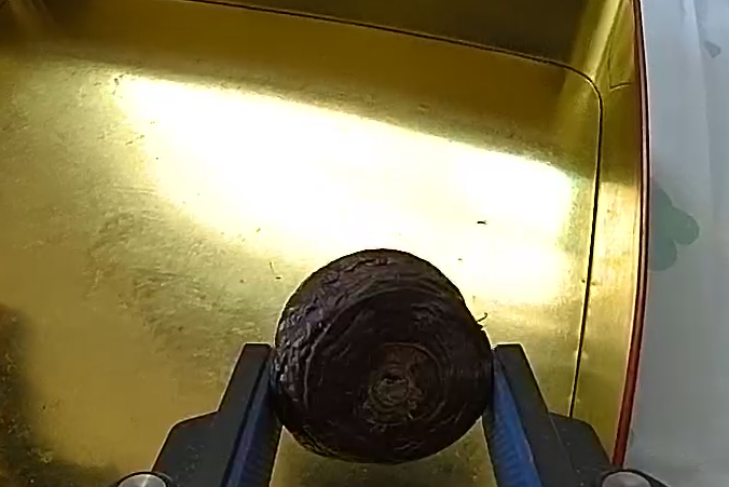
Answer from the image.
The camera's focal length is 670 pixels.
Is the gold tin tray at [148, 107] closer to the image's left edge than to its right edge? yes
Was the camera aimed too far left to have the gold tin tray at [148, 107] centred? no
